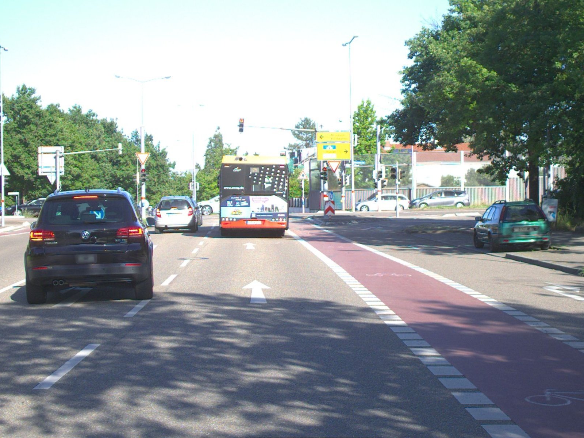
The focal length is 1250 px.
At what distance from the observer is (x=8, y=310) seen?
17692 mm

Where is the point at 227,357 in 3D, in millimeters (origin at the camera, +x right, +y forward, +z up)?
(-623, 12067, -1328)

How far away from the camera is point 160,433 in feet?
27.0

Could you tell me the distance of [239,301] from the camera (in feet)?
59.9

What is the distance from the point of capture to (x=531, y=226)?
34912 millimetres

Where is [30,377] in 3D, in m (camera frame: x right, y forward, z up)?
(-2.25, 10.76, -1.36)

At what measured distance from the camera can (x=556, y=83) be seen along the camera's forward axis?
125 feet

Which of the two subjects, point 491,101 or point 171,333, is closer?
point 171,333

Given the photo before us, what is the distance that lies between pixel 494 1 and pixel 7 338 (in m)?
33.6

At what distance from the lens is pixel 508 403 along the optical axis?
9607mm

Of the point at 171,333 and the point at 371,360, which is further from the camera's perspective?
the point at 171,333

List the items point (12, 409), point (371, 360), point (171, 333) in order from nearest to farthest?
point (12, 409)
point (371, 360)
point (171, 333)

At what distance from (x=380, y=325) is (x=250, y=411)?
6.24 metres

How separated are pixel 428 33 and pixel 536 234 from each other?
23.9 meters

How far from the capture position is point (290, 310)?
56.0ft

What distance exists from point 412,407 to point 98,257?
8646 millimetres

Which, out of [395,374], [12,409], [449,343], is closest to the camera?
[12,409]

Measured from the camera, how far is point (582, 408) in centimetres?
943

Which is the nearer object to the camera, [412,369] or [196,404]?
[196,404]

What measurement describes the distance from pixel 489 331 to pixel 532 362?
262cm

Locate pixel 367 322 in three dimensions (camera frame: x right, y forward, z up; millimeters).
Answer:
(942, 15580, -1278)

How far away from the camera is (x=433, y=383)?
1049 centimetres

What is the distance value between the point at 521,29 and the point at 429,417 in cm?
3463
